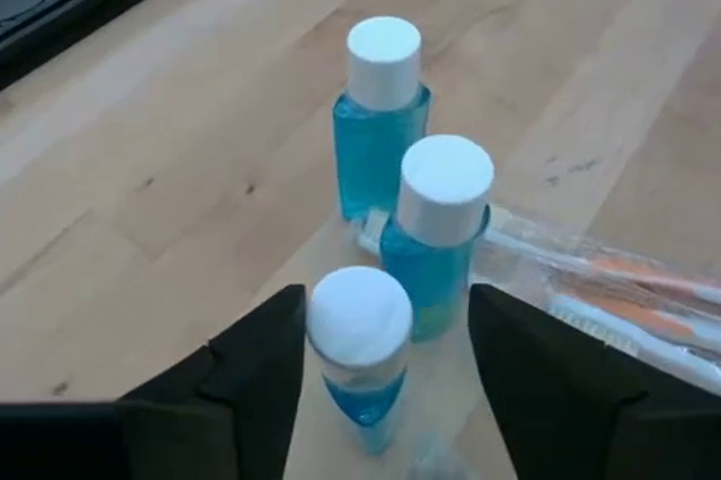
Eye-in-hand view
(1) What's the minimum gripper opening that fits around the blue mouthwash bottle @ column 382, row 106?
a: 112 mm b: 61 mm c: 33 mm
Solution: c
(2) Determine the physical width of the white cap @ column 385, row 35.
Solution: 21 mm.
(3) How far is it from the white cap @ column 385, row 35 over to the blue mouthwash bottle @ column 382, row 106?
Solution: 22 mm.
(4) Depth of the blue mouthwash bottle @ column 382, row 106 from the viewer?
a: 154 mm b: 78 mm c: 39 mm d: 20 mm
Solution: a
